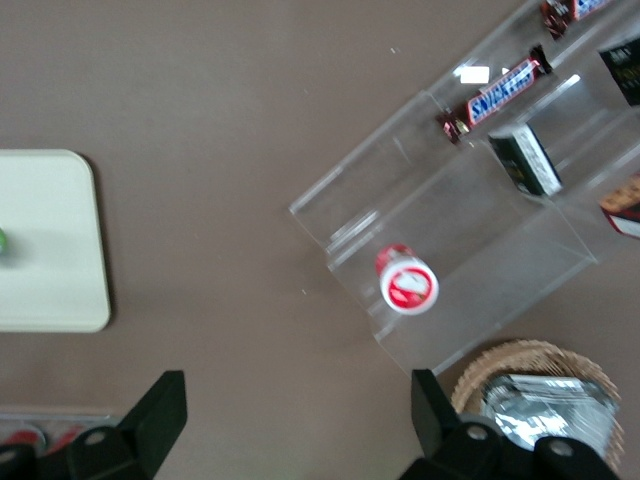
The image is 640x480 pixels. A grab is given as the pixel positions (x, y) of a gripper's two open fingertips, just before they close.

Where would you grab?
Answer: [[475, 78], [505, 113]]

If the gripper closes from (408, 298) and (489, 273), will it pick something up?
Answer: No

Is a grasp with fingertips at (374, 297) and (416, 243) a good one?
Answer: Yes

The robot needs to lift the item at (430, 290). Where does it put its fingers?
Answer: [[373, 296], [436, 262]]

